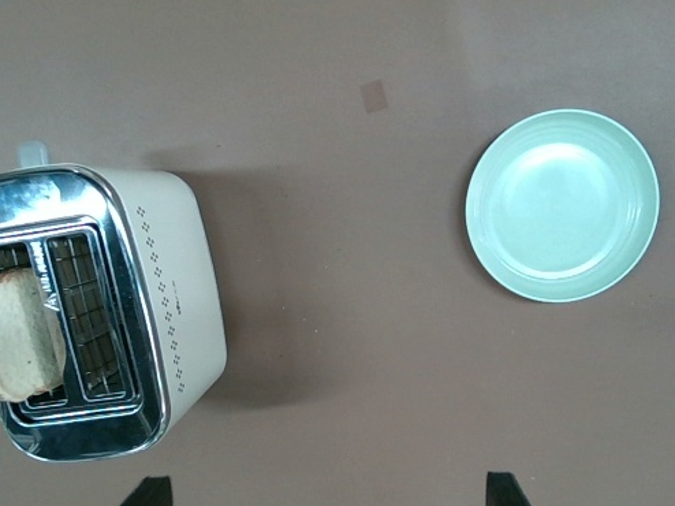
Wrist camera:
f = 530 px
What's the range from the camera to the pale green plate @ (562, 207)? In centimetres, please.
55.5
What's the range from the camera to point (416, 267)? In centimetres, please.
58.5
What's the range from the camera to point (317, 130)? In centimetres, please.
57.8
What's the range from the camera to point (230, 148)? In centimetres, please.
59.1
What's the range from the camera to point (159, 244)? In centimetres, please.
47.6
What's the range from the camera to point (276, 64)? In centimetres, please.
57.5
